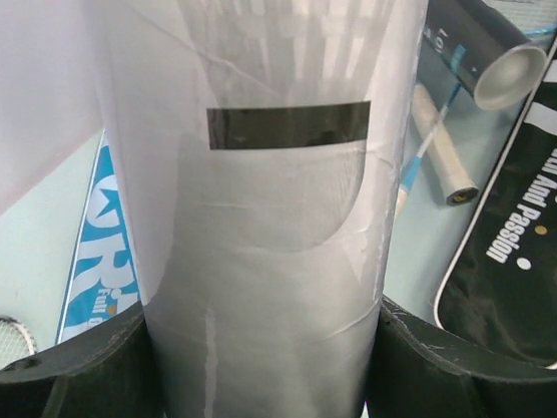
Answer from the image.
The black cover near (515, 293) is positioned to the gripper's right.
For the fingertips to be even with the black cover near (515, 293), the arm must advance 8.8 cm.
